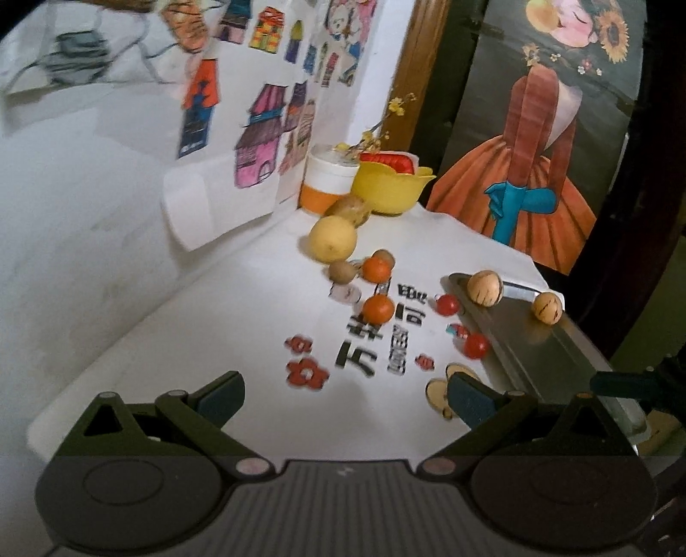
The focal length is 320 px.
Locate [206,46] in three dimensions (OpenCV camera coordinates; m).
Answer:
(-0.101, -0.181, 0.158)

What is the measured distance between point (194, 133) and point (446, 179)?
0.839 meters

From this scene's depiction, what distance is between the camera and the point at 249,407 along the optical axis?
18.5cm

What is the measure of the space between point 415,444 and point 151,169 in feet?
0.849

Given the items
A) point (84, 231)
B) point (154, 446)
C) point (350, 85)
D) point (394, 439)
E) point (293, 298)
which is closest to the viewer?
point (154, 446)

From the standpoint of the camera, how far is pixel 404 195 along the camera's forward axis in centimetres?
55.2

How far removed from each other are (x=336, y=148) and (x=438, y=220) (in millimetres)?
293

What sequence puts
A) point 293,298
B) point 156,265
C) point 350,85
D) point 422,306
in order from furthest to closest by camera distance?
1. point 350,85
2. point 422,306
3. point 293,298
4. point 156,265

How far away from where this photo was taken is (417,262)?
45.0 cm

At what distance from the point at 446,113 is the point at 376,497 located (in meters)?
0.972

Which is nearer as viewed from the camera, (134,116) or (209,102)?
(134,116)

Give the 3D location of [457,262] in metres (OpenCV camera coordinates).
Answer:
(0.182, -0.059, 0.496)

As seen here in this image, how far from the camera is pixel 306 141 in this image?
42.7cm

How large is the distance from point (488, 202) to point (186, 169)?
0.911m

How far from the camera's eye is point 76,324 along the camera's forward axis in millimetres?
147

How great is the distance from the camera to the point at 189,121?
189 millimetres

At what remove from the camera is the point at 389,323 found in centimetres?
30.4

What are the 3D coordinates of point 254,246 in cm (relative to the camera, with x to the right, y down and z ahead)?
(-10.7, -6.0, 35.8)

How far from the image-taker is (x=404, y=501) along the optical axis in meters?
0.049

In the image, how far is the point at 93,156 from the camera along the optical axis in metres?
0.123

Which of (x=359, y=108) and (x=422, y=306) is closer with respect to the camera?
(x=422, y=306)

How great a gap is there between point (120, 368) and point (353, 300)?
0.223 m

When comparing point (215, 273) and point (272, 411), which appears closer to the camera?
point (272, 411)
